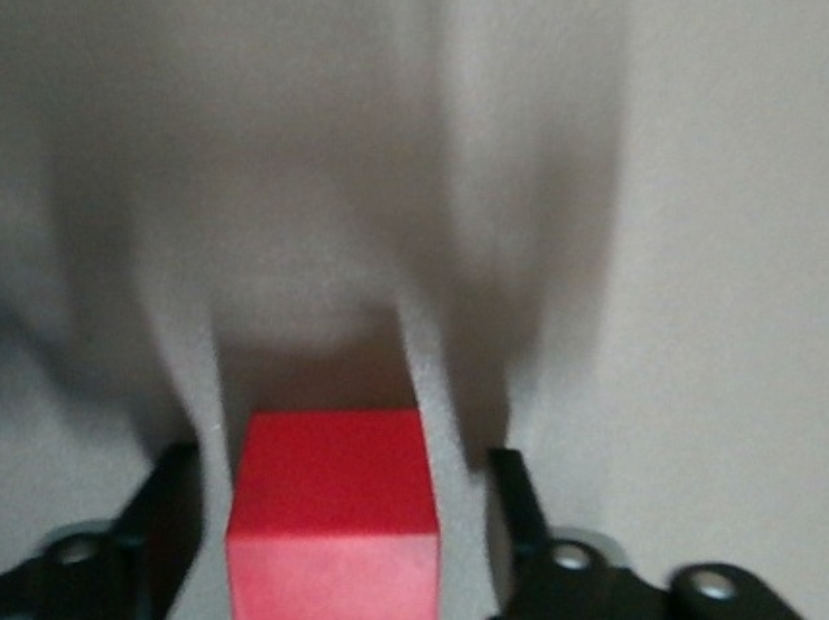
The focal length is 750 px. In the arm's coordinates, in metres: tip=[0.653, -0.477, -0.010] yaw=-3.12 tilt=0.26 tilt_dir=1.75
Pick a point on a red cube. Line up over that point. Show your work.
Red cube: at (333, 528)
Where the gripper would land: (341, 515)
Offset right in the image ≈ 0.001 m
Offset up in the image ≈ 0.028 m
Image right, in the arm's axes = (cos(yaw), sin(yaw)) = (cos(-3.12), sin(-3.12)) = (-1.000, -0.022)
Image up, in the arm's axes = (-sin(yaw), cos(yaw)) = (0.022, -1.000)
Move = offset right · image right + offset up · image up = 0.001 · (-1.000, -0.022) + 0.028 · (0.022, -1.000) = (0.000, -0.028) m
Goal = tip + move = (0.653, -0.477) + (0.000, -0.028) = (0.653, -0.505) m
Distance to move = √(0.000² + (-0.028)²) = 0.028 m
Lined up before the move (within 0.02 m)? 0.028 ≥ 0.02, so no
